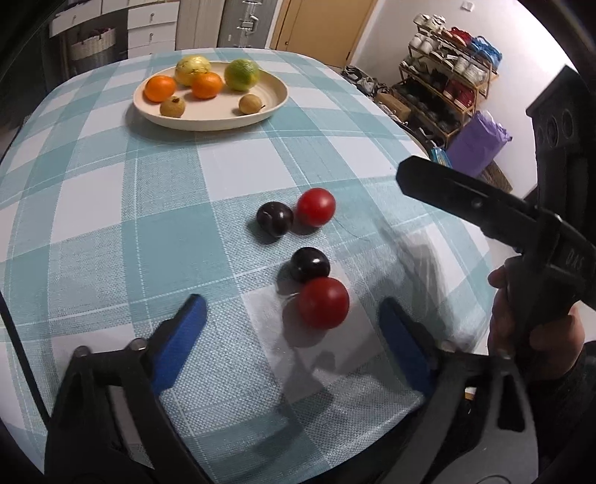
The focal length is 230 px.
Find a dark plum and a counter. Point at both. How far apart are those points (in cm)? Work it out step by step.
Dark plum: pixel (310, 264), depth ≈ 14.0 cm
Counter: pixel (112, 223), depth ≈ 13.5 cm
Gap in the image plane ≈ 15.1 cm
Depth gap = 14.0 − 13.5 = 0.5 cm
Straight-line distance = √(gap in the image plane² + depth gap²) = √(15.1² + 0.5²) = 15.1 cm
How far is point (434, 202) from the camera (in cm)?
8.7
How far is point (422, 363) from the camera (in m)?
0.064
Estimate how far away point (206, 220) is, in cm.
16.0
